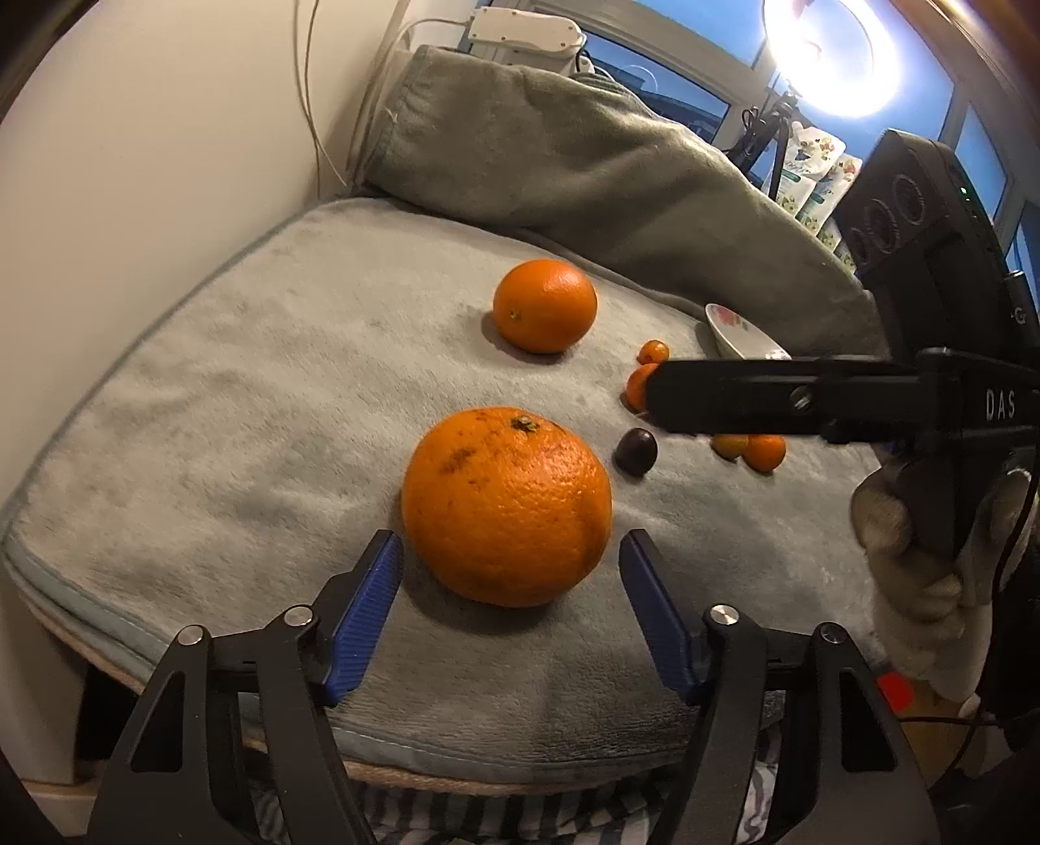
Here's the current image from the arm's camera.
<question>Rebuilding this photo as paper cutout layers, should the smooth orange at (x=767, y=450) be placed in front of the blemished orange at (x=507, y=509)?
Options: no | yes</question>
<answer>no</answer>
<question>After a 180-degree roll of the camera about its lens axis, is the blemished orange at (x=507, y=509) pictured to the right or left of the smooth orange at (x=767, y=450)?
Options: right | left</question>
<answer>right</answer>
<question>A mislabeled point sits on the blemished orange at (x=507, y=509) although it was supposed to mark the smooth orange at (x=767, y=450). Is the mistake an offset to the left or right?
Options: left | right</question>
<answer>left</answer>
